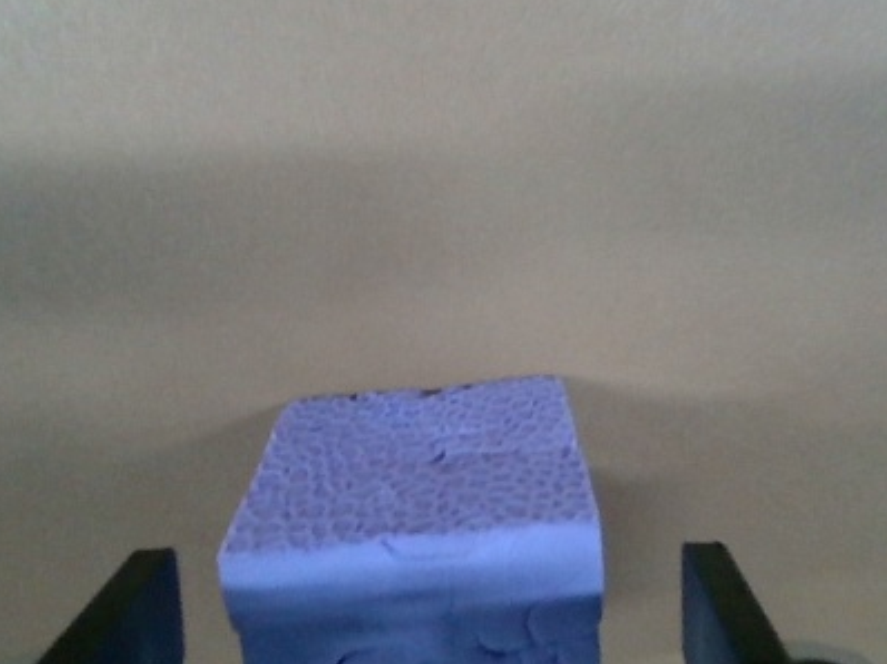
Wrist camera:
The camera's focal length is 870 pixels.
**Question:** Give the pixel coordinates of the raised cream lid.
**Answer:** I can't find the raised cream lid in this picture.

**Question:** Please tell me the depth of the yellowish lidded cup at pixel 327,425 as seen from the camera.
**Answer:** I can't see the yellowish lidded cup here.

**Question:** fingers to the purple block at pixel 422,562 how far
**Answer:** Roughly 4.2 centimetres

